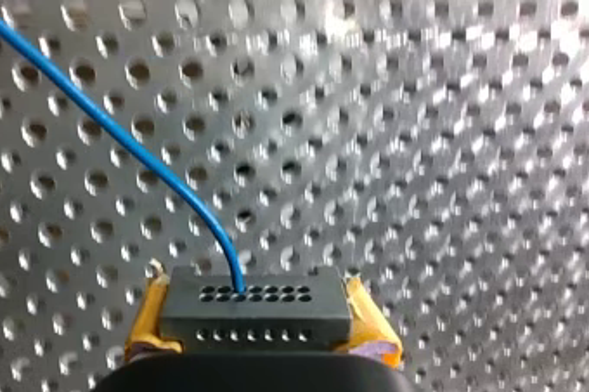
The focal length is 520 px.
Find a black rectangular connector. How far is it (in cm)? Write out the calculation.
Pixel: (257, 302)
Edge pixels: (161, 308), (349, 308)
Span in the image = 349 − 161 = 188 px
Physical span ≈ 4.1 cm
Distance = focal length × physical span / span in the image = 520 × 4.1 / 188 = 11.3 cm
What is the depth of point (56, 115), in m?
0.197
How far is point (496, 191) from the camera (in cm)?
24.4
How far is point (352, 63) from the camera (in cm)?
21.2
